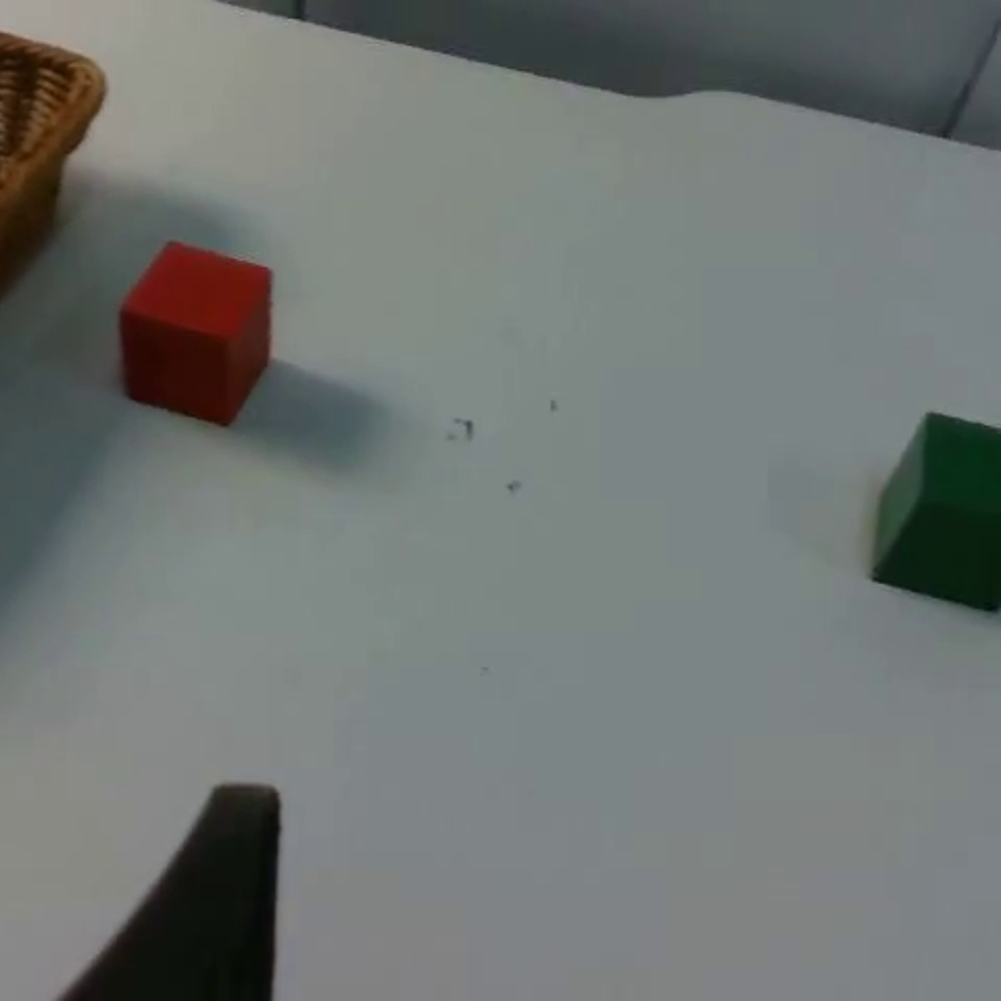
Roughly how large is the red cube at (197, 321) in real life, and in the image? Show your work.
True size ≈ 6.8 cm
Edge pixels: (172, 409), (217, 253)
Apparent size = √((217 − 172)² + (409 − 253)²) = 162 px
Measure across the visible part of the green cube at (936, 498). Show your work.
True size ≈ 7.1 cm
Edge pixels: (936, 413), (936, 597)
Apparent size = 597 − 413 = 184 px
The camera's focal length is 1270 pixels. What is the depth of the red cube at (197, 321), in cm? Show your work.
Depth = focal length × true size / apparent size = 1270 × 6.8 / 162 = 53.3 cm
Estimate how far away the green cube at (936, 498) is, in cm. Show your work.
Depth = focal length × true size / apparent size = 1270 × 7.1 / 184 = 49.0 cm
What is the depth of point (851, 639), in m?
0.482
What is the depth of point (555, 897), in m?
0.409
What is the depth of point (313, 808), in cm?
42.6
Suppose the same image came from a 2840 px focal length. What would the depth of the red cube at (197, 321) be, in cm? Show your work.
Depth = focal length × true size / apparent size = 2840 × 6.8 / 162 = 119.2 cm
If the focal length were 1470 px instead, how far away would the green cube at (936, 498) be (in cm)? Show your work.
Depth = focal length × true size / apparent size = 1470 × 7.1 / 184 = 56.7 cm
